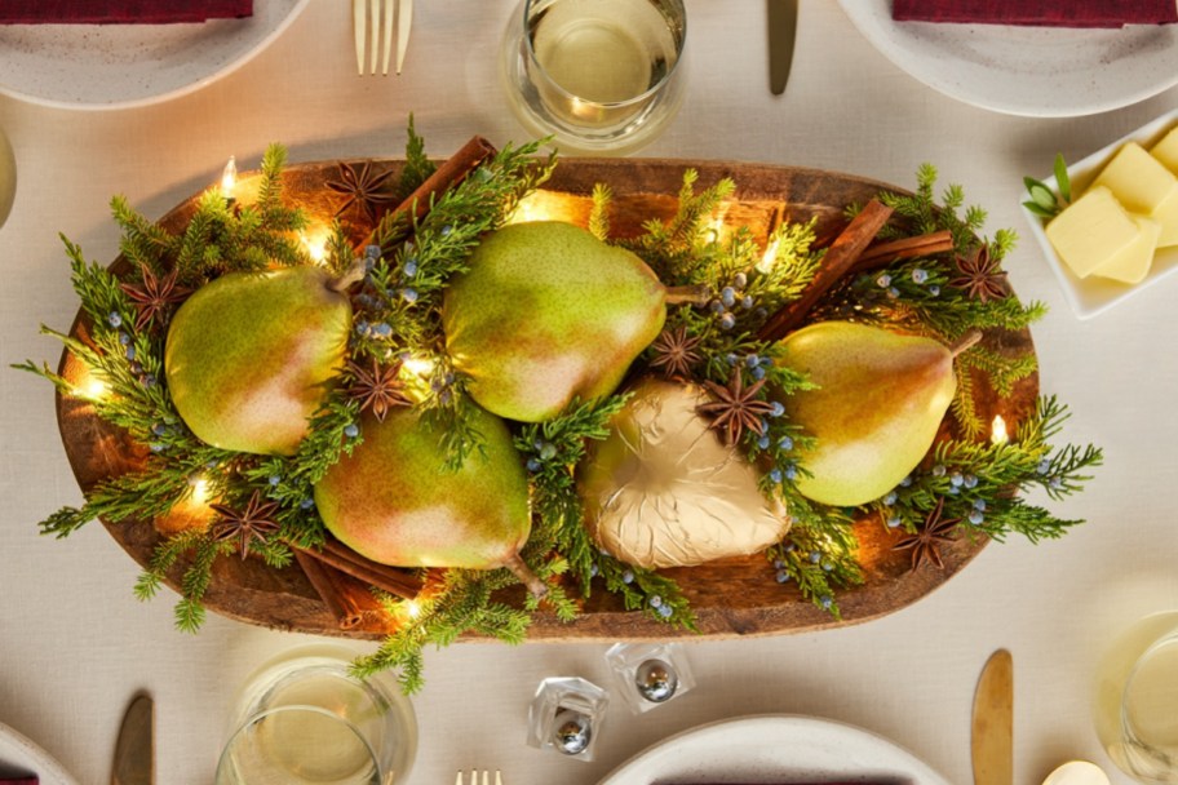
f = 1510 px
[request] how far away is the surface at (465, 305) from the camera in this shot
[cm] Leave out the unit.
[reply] 61.5
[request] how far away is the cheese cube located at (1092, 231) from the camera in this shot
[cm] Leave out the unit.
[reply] 68.8
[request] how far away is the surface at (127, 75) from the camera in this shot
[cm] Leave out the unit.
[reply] 69.4
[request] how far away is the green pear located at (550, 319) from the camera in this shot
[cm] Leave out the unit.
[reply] 60.4
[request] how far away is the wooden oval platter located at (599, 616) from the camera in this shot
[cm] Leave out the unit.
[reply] 64.8
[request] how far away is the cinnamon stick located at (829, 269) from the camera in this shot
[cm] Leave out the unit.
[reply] 66.2
